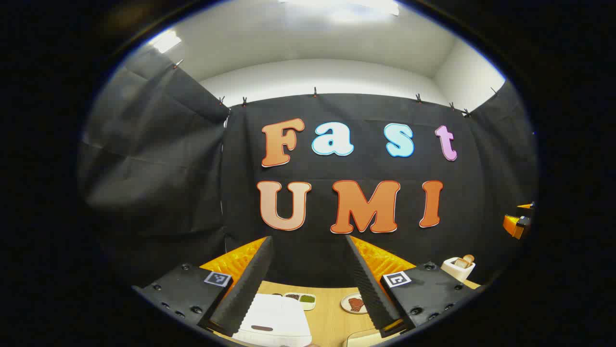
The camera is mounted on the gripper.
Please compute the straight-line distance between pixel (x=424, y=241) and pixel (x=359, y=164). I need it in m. Approx. 0.658 m
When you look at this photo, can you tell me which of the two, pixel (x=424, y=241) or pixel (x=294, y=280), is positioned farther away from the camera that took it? Pixel (x=294, y=280)
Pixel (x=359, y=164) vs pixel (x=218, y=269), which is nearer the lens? Pixel (x=218, y=269)
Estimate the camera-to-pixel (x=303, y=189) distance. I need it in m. Approx. 0.810 m
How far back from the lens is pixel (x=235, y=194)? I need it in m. Approx. 0.900 m
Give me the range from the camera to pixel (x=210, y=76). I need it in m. Approx. 1.429 m
